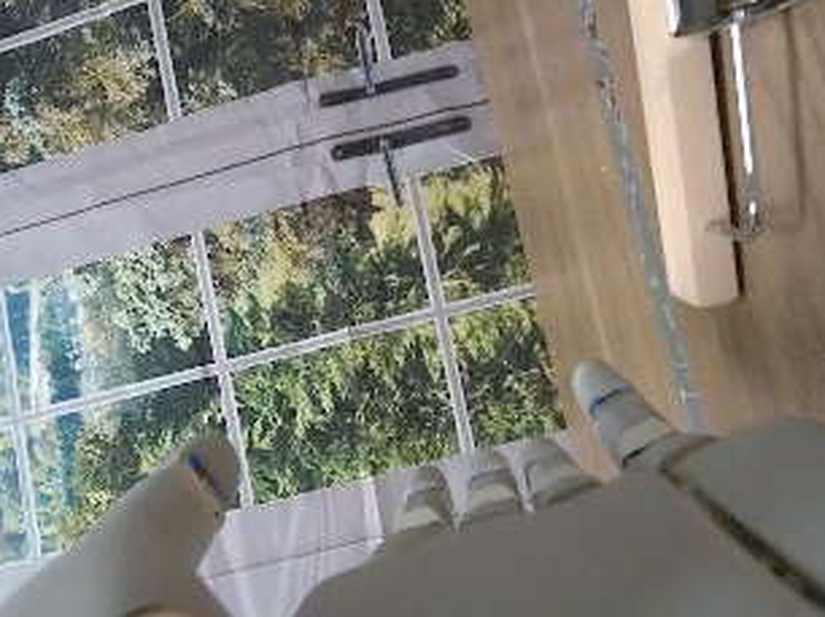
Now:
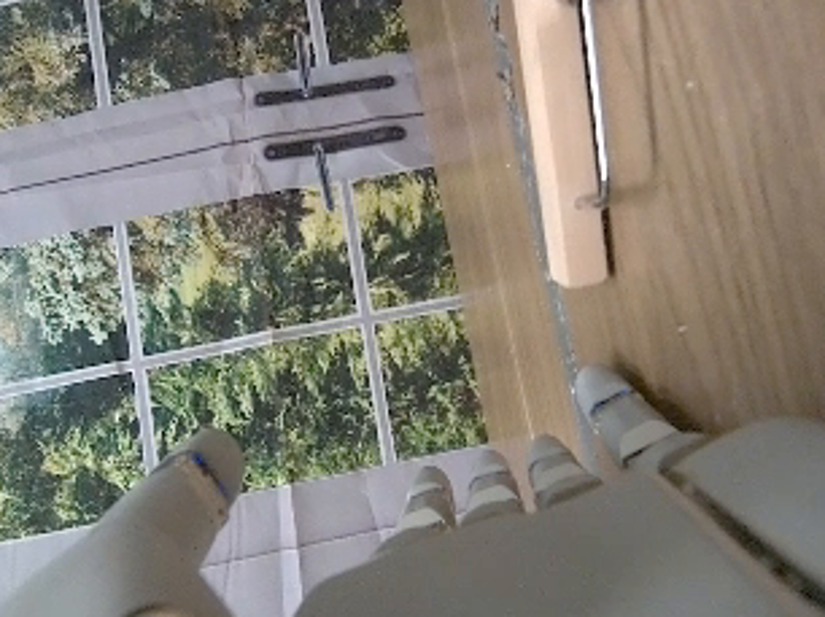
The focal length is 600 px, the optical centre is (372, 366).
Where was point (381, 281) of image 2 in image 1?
[453, 274]
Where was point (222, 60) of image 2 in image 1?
[286, 63]
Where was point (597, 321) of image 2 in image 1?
[722, 336]
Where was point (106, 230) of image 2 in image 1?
[184, 239]
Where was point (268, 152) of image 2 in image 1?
[335, 152]
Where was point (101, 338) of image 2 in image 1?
[186, 344]
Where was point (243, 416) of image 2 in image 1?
[325, 412]
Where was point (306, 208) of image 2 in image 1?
[375, 206]
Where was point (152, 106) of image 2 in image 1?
[220, 115]
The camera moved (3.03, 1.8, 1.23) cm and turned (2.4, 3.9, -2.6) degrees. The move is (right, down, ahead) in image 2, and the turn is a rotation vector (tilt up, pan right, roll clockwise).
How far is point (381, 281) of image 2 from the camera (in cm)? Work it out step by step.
Same point in image 1: (453, 274)
Lens distortion: small
Without the rotation = (453, 274) rotated by (-2.4, -3.9, 2.6) degrees = (415, 303)
Parallax in x = 415 - 381 = 34 px
Pixels from centre = 415 - 372 = 43 px
Depth = (focal length * move right - pixels from centre * move ahead) / parallax = (600 * 3.03 - 43 * 1.23) / 34 = (1818 - 52.89) / 34 = 1765.11 / 34 = 51.9 cm
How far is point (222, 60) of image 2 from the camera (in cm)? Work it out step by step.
Same point in image 1: (286, 63)
Lens distortion: small, but non-square pixels can throw off triangulation
Depth by eye ~ 54.4 cm
